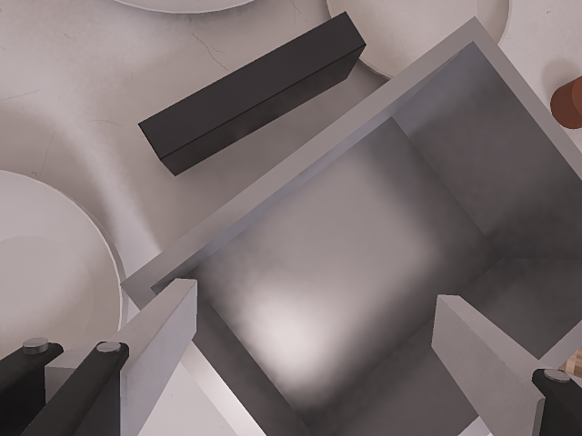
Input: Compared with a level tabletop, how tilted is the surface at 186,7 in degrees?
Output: 29
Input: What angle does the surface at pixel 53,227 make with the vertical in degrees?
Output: 55
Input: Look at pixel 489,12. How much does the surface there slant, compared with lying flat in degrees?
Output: 37
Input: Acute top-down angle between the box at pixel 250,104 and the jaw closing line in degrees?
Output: 35
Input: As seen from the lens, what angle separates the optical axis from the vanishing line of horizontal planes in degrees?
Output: 82
